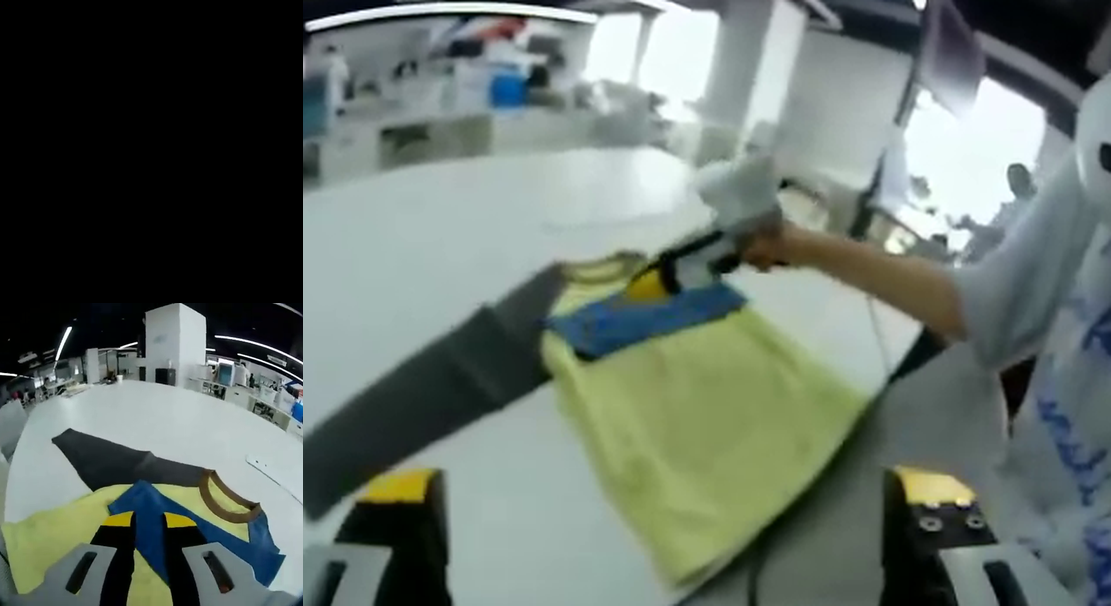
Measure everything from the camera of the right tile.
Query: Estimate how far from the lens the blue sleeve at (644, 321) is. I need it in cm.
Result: The blue sleeve at (644, 321) sits about 47.3 cm away.
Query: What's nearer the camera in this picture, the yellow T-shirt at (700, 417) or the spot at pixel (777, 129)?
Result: The closer one is the yellow T-shirt at (700, 417).
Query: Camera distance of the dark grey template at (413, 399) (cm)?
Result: I'd estimate 26.7 cm.
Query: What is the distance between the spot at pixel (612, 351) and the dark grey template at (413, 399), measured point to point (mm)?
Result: Around 228 mm, point to point.
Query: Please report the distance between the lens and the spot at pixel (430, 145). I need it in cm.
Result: I'd say 324.8 cm.
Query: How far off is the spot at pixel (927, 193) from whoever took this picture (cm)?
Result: Somewhere near 358.6 cm.
